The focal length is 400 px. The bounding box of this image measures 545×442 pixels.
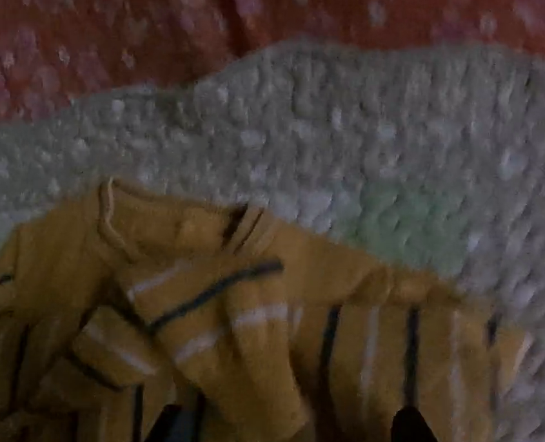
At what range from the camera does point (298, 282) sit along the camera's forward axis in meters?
0.25

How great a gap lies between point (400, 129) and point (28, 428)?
32.6 centimetres

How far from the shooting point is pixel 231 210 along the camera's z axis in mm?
291

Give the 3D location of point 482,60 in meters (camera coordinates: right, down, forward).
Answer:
(0.138, -0.118, 0.230)

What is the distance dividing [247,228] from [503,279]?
17.4 centimetres

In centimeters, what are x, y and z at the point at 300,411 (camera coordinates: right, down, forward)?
(1.3, 9.3, 17.9)

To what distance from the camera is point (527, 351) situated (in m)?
0.19

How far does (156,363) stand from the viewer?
0.659 feet

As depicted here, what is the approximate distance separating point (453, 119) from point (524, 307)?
13.3 cm

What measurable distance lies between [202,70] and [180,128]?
0.05 metres

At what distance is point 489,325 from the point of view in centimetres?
19.8

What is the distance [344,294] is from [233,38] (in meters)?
0.19

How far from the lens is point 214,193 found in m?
0.30

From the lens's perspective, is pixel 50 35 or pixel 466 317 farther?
pixel 50 35

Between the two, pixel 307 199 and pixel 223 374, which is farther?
pixel 307 199

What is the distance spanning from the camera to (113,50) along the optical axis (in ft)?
0.91

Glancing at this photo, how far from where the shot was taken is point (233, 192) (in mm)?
305

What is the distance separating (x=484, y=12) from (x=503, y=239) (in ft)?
0.52

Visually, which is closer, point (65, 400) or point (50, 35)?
point (65, 400)

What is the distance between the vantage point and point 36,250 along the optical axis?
1.020ft

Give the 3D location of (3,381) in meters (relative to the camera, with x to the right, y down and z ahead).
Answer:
(-0.203, 0.106, 0.228)
